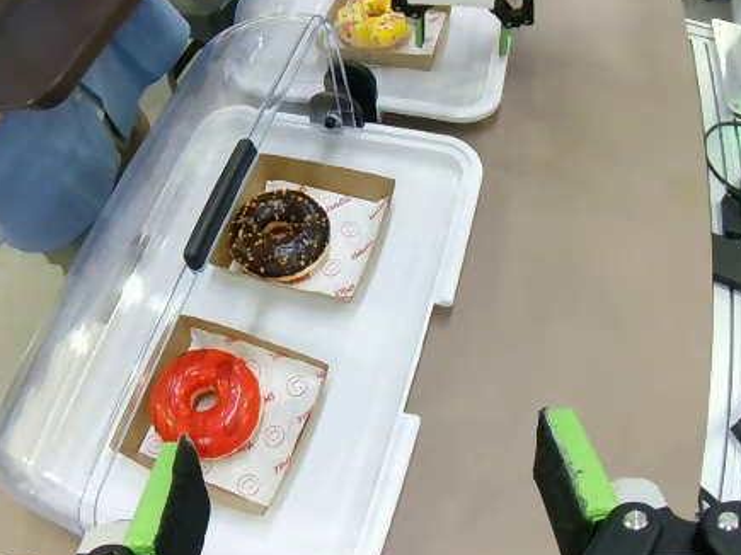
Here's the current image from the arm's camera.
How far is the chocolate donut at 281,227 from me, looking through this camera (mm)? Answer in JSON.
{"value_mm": 559}
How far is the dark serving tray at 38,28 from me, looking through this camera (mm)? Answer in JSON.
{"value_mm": 561}
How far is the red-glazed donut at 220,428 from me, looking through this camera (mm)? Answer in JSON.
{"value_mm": 460}
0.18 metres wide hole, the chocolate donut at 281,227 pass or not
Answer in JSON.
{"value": true}
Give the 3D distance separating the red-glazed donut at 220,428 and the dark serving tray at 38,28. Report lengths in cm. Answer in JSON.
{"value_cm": 43.6}
